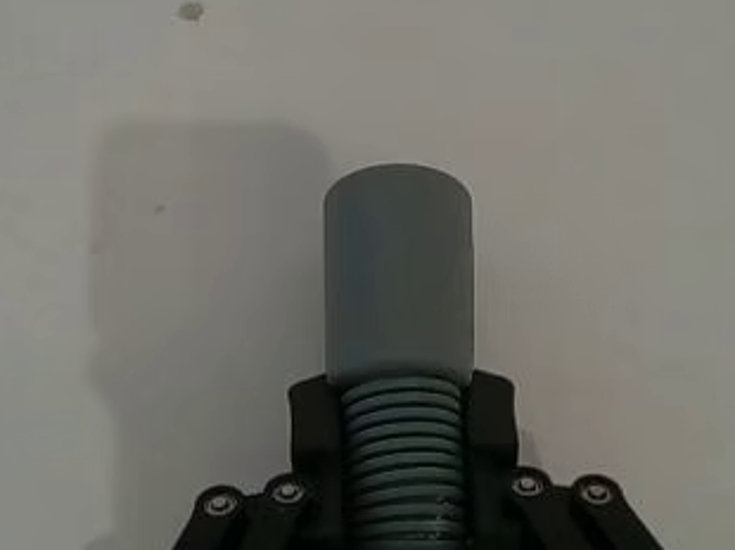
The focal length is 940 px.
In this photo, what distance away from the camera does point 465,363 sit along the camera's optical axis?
0.16 metres

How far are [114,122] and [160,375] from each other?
0.173 feet

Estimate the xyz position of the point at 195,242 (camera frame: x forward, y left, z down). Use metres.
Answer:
(0.173, 0.032, -0.006)

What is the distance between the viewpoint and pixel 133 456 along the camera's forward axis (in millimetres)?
159

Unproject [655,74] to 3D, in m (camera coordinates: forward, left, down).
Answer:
(0.183, -0.056, -0.039)

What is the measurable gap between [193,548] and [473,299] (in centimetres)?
6.3

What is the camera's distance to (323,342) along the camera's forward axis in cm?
16.4

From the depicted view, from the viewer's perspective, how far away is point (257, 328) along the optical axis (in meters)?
0.17

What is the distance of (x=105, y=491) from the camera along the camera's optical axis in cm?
15.8

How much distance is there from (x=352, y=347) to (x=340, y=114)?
50 millimetres

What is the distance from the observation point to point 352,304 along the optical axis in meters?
0.16

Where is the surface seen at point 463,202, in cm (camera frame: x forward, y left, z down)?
(16.5, -1.7, -1.3)

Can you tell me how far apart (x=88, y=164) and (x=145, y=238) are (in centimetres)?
2.0

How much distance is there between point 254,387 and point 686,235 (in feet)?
0.27

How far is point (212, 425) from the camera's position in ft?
0.53

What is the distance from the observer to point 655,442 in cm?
15.2

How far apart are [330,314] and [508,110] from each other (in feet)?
0.18

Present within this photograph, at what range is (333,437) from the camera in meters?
0.15
